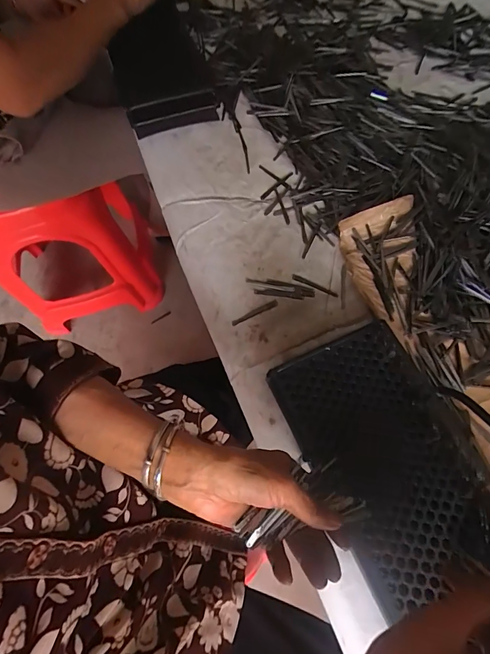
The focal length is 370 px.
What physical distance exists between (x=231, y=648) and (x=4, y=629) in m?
0.278

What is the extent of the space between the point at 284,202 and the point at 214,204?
10.9 cm

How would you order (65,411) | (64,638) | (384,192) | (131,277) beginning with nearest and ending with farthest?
(64,638), (65,411), (384,192), (131,277)

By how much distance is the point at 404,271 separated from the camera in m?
0.493

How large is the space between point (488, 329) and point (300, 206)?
31.1 cm

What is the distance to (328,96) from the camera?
60.3cm

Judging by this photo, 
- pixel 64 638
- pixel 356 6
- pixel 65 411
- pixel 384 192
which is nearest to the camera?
pixel 64 638

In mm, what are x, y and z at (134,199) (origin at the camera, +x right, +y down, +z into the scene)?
(-359, -419, 1191)

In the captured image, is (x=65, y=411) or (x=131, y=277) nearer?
(x=65, y=411)

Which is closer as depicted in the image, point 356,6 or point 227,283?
point 227,283

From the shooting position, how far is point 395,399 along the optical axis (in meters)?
0.380

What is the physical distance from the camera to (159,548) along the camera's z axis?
1.316 feet

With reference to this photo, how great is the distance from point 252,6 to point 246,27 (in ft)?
0.301

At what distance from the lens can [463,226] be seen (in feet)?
1.650

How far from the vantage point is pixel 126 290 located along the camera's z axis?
3.566 ft

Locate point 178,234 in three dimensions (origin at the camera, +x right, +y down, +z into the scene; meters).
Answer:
(-0.103, -0.145, 0.568)

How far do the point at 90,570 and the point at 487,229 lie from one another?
0.597 metres

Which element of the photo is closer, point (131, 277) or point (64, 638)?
point (64, 638)

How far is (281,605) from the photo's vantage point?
48.4cm

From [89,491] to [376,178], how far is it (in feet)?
1.821

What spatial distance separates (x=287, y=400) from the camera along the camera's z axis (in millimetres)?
383

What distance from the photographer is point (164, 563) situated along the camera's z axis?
39.1 cm

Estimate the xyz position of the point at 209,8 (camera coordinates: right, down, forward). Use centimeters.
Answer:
(-7.7, -68.4, 76.4)
